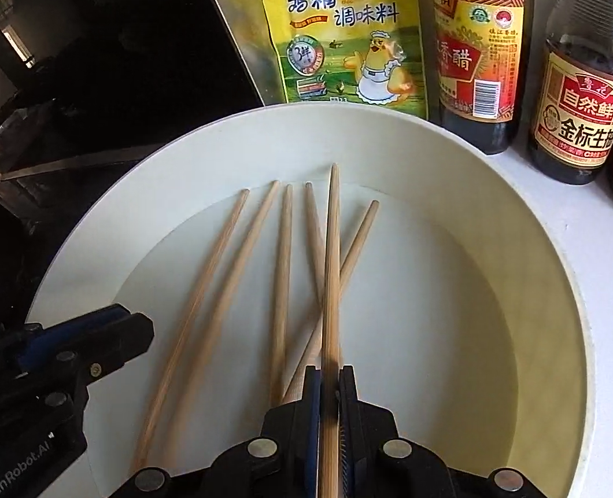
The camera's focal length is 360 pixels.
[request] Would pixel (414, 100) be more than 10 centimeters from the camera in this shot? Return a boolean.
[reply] true
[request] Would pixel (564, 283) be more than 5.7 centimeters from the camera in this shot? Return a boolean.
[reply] true
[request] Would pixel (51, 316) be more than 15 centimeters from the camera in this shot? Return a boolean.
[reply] true
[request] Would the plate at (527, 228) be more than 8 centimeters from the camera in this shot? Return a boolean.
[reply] true
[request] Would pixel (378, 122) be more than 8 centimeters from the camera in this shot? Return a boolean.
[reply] true
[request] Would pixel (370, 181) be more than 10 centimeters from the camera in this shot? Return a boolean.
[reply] true
